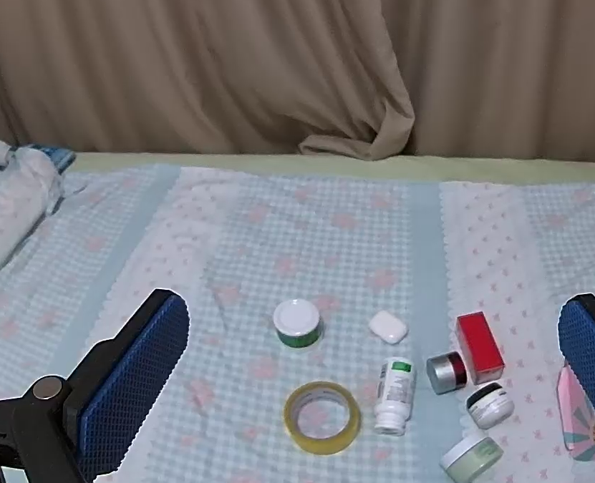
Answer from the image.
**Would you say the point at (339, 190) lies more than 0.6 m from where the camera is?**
yes

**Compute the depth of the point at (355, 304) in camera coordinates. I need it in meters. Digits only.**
0.71

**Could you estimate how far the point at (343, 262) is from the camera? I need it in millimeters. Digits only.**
779

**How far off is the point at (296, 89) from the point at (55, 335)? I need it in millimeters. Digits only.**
752

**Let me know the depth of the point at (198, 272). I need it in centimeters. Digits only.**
80

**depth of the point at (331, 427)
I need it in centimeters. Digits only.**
56

